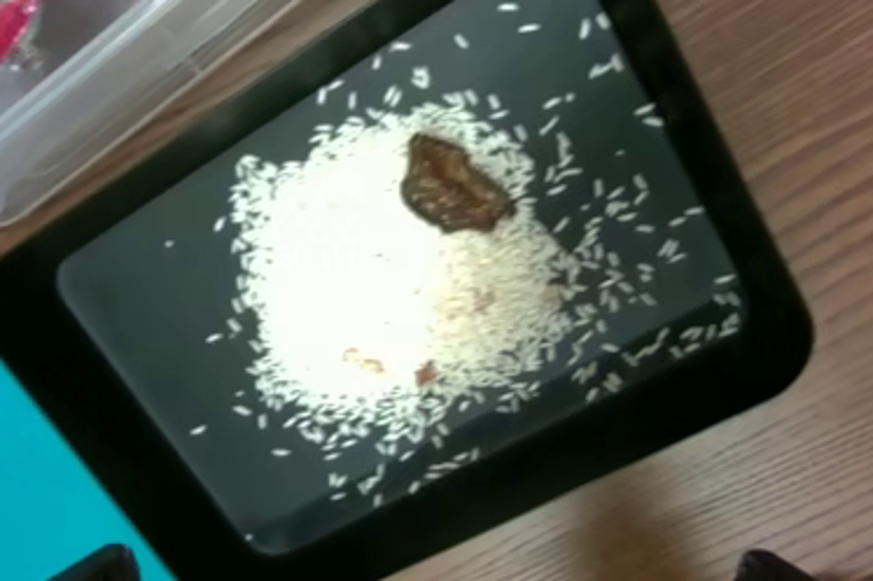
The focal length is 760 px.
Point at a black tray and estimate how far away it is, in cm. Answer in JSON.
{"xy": [99, 302], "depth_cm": 32.4}
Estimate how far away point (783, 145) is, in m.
0.281
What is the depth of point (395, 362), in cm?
31.8
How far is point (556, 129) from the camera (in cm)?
28.4
